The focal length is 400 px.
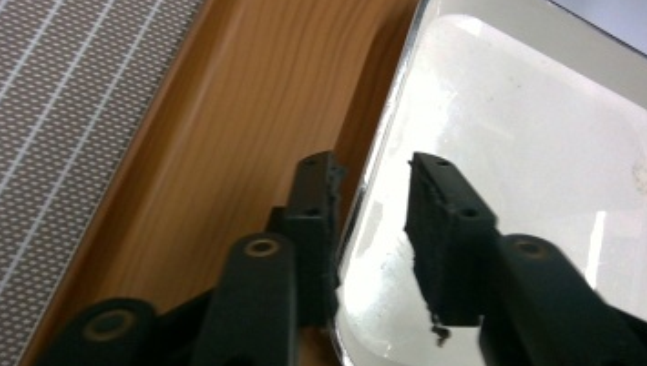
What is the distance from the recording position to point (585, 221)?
0.160m

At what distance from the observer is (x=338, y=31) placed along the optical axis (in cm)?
14.4

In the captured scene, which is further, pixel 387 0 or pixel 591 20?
pixel 591 20

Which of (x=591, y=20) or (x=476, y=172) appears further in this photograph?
(x=591, y=20)

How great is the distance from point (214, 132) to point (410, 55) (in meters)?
0.071

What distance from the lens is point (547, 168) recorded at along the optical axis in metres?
0.159

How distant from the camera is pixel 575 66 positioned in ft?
0.547

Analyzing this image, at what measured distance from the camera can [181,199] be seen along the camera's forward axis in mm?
123

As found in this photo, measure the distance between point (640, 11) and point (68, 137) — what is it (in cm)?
25.6

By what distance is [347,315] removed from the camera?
0.427 feet

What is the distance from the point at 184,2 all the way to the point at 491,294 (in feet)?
0.422

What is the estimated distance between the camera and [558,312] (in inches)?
2.14

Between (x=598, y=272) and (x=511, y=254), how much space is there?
0.410 ft

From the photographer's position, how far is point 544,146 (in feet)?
0.524

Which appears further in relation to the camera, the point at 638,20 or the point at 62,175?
the point at 638,20

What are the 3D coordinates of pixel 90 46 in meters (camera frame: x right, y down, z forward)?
(-0.073, -0.043, 0.124)

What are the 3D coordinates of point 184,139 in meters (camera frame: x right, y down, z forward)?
(-0.044, -0.014, 0.125)

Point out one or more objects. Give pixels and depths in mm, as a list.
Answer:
- tray [261, 82]: 134 mm
